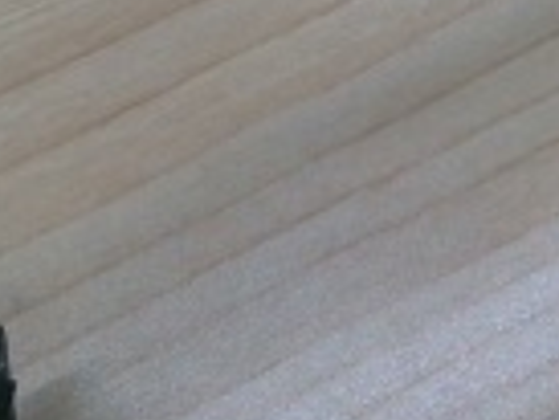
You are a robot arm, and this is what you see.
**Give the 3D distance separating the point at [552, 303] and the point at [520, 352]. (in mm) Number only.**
8

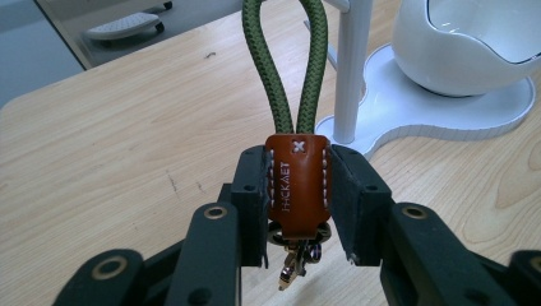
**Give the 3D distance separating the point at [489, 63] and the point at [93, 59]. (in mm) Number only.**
1959

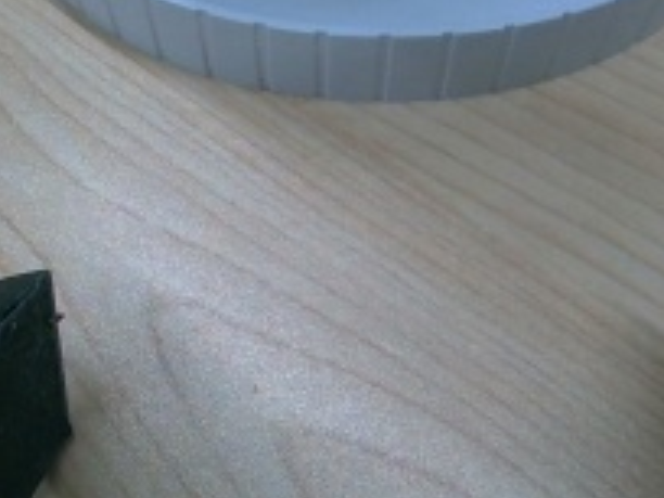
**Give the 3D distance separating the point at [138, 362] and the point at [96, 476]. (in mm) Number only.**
17

